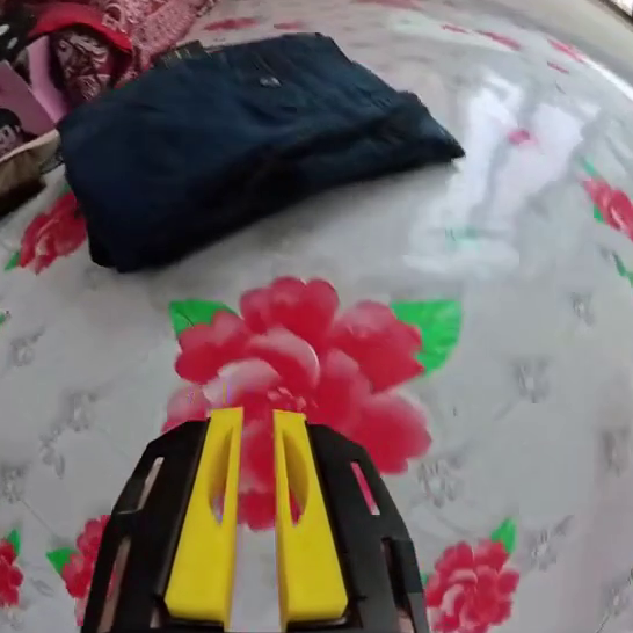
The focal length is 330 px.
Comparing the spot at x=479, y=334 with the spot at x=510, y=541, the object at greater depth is the spot at x=479, y=334.
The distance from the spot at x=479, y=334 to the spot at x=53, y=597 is 47 cm.
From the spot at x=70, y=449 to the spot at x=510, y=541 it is 40 cm.
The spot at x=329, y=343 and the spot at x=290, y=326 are 4 cm apart.
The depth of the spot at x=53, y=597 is 15 cm.
